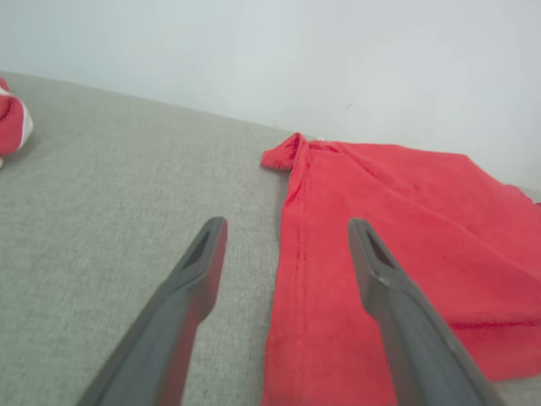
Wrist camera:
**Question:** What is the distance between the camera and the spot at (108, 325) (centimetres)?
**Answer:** Roughly 14.9 cm

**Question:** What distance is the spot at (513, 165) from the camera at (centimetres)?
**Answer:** Roughly 67.0 cm

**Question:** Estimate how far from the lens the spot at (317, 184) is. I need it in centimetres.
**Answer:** Roughly 24.7 cm

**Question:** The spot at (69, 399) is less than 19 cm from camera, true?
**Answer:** Yes

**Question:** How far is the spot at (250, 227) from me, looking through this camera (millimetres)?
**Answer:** Roughly 221 mm

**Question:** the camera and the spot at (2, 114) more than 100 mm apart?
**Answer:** Yes

